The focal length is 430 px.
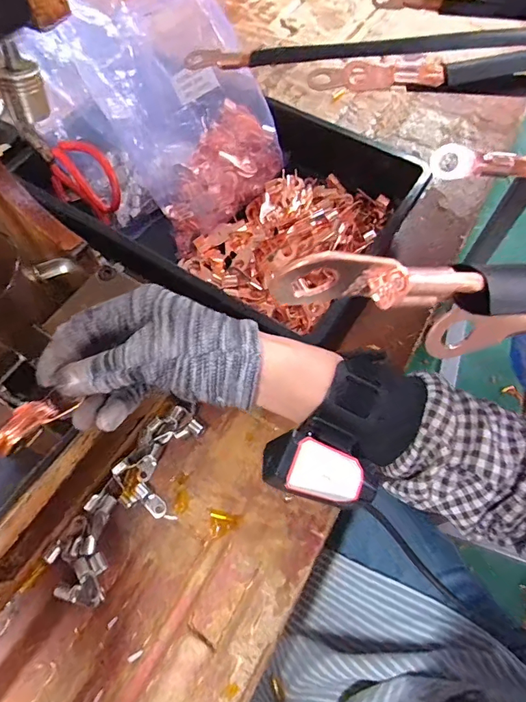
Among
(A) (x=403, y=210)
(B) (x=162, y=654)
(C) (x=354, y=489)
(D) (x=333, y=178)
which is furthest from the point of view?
(D) (x=333, y=178)

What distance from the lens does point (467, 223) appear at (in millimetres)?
480

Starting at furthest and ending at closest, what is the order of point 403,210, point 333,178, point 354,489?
point 333,178
point 403,210
point 354,489

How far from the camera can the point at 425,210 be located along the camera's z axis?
48.1 cm

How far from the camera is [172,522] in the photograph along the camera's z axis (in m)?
0.346

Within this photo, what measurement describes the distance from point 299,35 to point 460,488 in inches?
26.05

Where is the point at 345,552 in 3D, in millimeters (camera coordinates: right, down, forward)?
(104, 254, 548)

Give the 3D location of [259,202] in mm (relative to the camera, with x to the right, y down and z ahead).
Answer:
(-4, -159, 467)

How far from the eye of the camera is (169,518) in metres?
0.347

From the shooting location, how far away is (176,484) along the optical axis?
14.16 inches

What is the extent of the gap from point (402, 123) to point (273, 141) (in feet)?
0.659

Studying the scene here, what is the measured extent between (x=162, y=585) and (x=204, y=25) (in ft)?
1.537

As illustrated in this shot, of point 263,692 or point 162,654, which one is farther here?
point 263,692

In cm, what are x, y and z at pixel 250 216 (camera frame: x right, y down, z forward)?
(-1.4, -14.4, 46.5)

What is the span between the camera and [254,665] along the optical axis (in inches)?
11.97

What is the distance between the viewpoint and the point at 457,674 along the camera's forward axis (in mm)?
397

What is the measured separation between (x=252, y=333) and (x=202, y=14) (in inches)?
12.45

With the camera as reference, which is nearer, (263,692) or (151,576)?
(151,576)

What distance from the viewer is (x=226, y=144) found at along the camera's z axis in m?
0.442

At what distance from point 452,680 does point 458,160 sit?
0.435 meters

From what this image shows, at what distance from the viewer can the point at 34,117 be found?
269 mm

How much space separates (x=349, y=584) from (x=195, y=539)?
11.02 inches

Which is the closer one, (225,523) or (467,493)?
(467,493)
